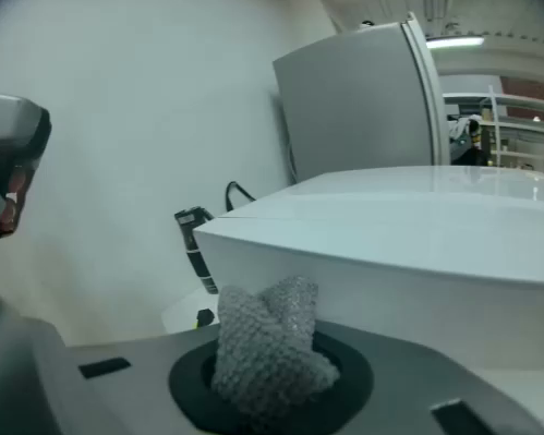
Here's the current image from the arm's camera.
How far off is the spot at (172, 263) from whoever took this picture?

About 45.3 cm from the camera.

Is the spot at (307, 173) further away from the camera than the spot at (155, 142)?

yes

What's the distance to the spot at (374, 158) from the camera position?

I'd say 50.8 cm.

camera to the spot at (188, 119) distance pls

Close to 49.4 cm.

